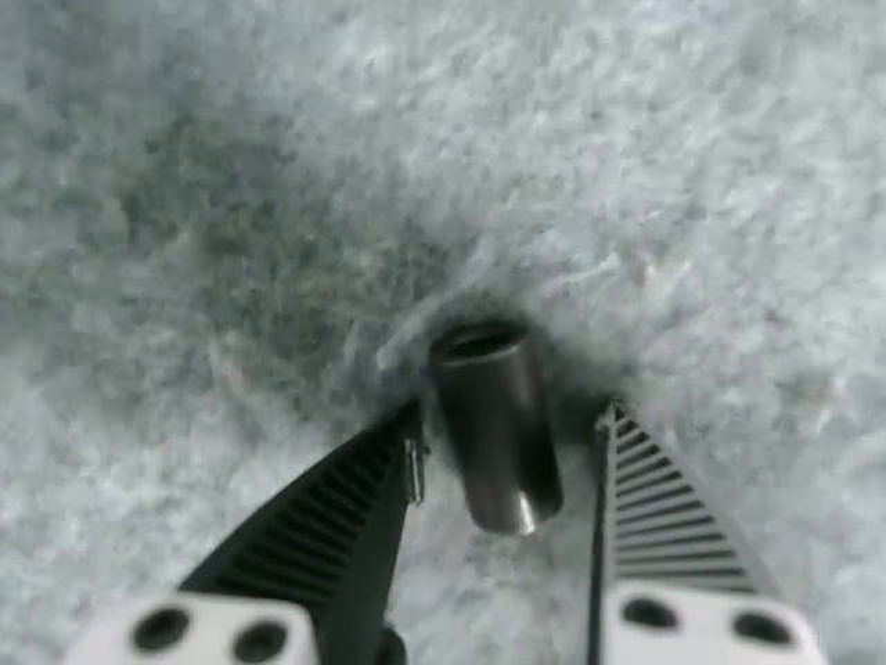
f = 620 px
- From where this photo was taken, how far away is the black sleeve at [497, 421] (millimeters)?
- Approximately 101 millimetres
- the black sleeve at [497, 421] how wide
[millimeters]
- Approximately 17 millimetres
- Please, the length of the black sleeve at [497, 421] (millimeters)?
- Approximately 35 millimetres
